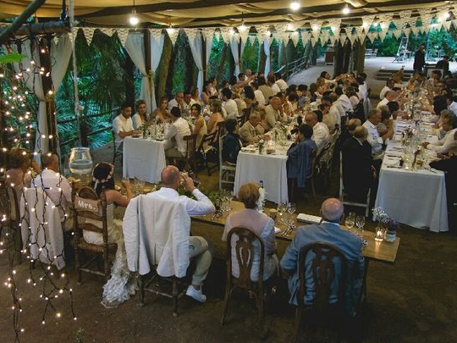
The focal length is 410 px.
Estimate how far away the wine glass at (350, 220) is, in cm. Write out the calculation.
Edge pixels: (350, 212), (349, 229)
Real size ≈ 16.1 cm
Size in pixels = √((350 − 349)² + (229 − 212)²) = 17 px
Depth = focal length × real size / size in pixels = 410 × 16.1 / 17 = 388.3 cm
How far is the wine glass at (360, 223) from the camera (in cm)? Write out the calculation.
Edge pixels: (361, 215), (358, 234)
Real size ≈ 17.3 cm
Size in pixels = √((361 − 358)² + (234 − 215)²) = 19 px
Depth = focal length × real size / size in pixels = 410 × 17.3 / 19 = 373.3 cm
